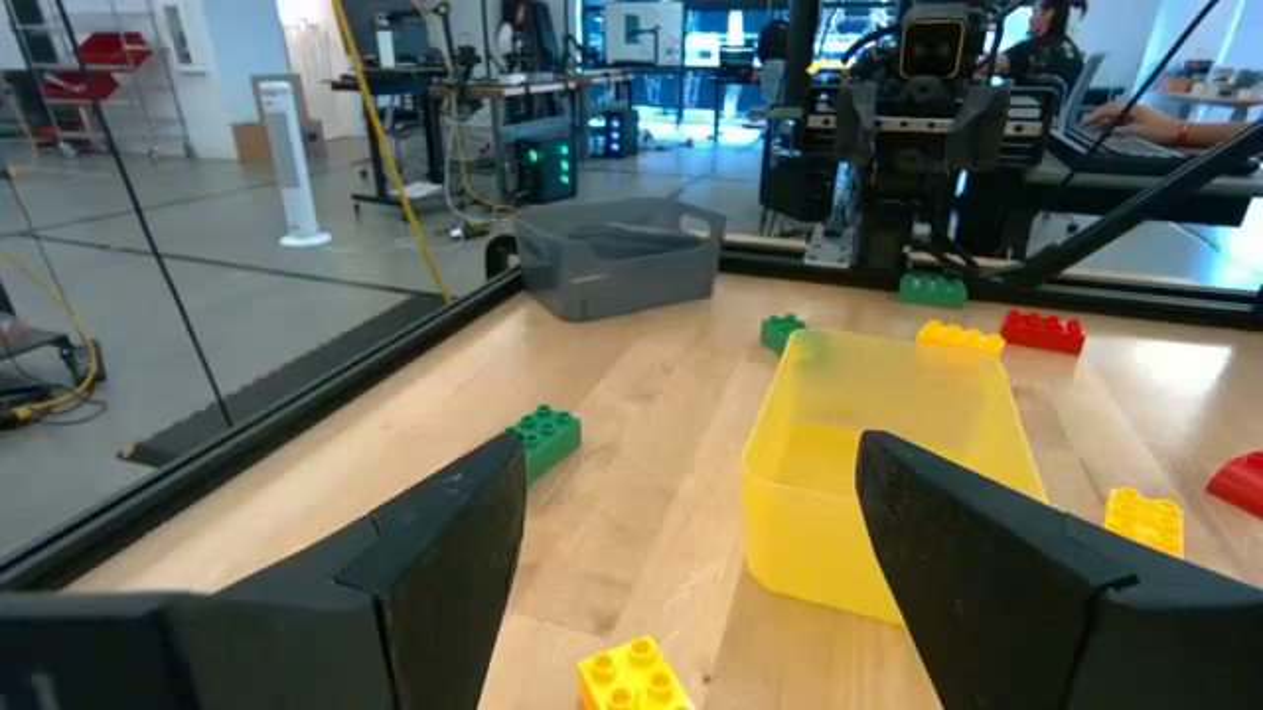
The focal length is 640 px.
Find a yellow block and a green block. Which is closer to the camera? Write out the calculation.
Yellow block: at (628, 681), depth ~ 22.9 cm
Green block: at (549, 430), depth ~ 39.0 cm
Depths: 22.9 < 39.0
Closer: yellow block
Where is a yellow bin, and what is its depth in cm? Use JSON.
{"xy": [861, 383], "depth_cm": 41.4}
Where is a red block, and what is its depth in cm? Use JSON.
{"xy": [1037, 332], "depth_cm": 54.7}
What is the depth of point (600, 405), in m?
0.457
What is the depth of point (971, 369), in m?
0.385
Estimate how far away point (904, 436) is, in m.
0.414
